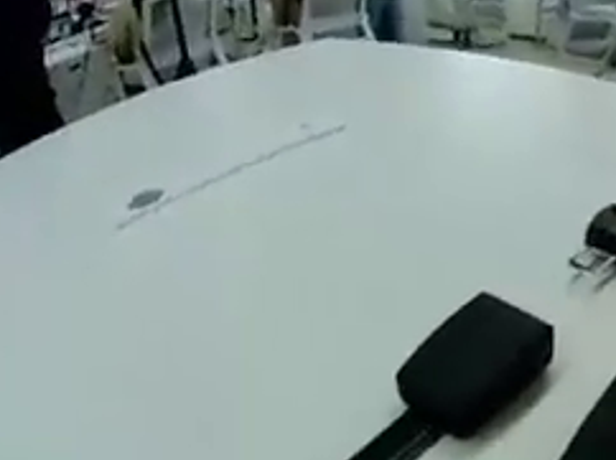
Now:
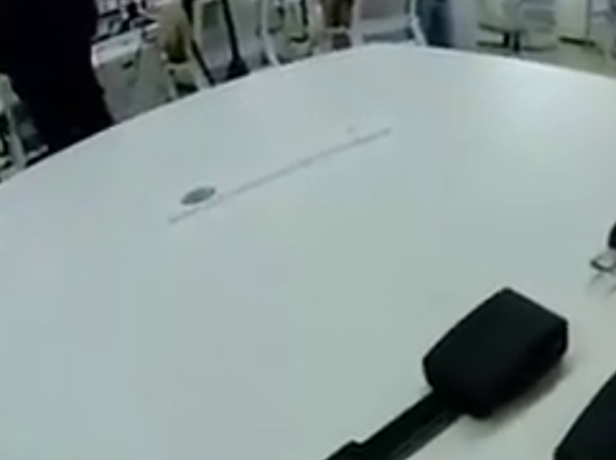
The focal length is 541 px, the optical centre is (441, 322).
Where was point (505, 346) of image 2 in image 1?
[486, 357]
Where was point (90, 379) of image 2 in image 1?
[34, 405]
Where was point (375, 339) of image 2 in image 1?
[341, 352]
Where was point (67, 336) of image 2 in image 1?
[10, 356]
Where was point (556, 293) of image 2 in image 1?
[534, 295]
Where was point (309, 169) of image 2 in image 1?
[262, 168]
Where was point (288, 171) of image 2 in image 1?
[240, 171]
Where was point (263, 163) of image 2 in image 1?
[213, 163]
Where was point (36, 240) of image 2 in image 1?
out of view
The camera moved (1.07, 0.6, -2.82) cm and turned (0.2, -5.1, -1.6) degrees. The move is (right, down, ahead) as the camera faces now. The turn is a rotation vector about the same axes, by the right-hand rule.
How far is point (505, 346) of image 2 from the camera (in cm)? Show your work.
Same point in image 1: (486, 357)
Lens distortion: small
Without the rotation = (486, 357) rotated by (-0.2, 5.1, 1.6) degrees = (534, 361)
Shift in x = 534 - 505 = 29 px
Pixels from centre = 534 - 441 = 93 px
Depth = (focal length × move right - pixels from centre × move ahead) / shift = (541 × 1.07 - 93 × (-2.82)) / 29 = (578.87 - (-262.26)) / 29 = 841.13 / 29 = 29.0 cm
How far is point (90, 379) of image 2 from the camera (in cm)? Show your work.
Same point in image 1: (34, 405)
Lens distortion: too large to triangulate
Depth ≈ 31.4 cm
